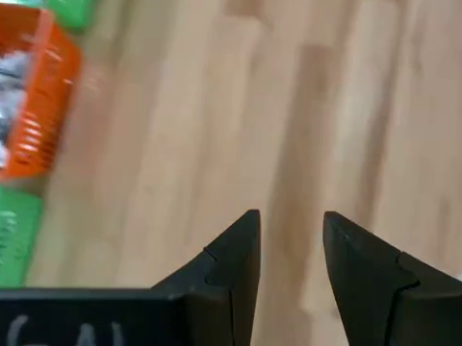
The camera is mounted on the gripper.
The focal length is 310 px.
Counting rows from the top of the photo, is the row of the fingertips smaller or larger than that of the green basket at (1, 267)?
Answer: smaller
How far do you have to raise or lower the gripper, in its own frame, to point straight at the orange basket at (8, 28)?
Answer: 8.8 cm up
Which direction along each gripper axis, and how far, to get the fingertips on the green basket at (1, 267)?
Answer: 23.8 cm left; 10.8 cm down; 12.3 cm forward
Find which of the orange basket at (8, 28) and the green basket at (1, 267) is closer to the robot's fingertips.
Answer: the green basket
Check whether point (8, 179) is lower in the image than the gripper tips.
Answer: no
